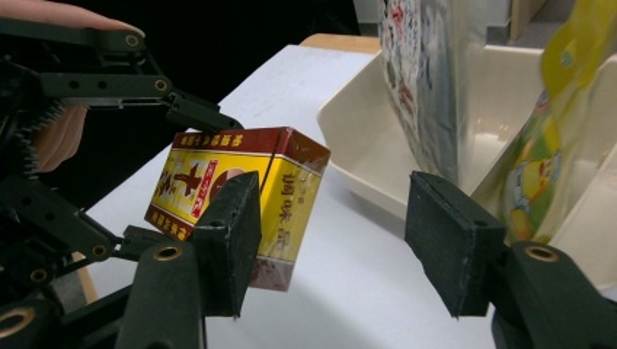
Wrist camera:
Depth estimate for the tray at (364, 138), please. 34.0 cm.
The box at (281, 201) and the spot at pixel (591, 153): which one is nearer to the camera? The box at (281, 201).
I'd like to know which is nearer the camera: the spot at pixel (322, 18) or the spot at pixel (578, 79). The spot at pixel (578, 79).
What distance separates the tray at (364, 138) from the spot at pixel (472, 80)? 18.0 cm.
Range to the spot at pixel (489, 44)? 135.8 cm.
Depth to the spot at pixel (472, 80), please. 16.1 cm.
Which one is deeper in the image, the spot at pixel (559, 144) or the spot at pixel (306, 117)? The spot at pixel (306, 117).
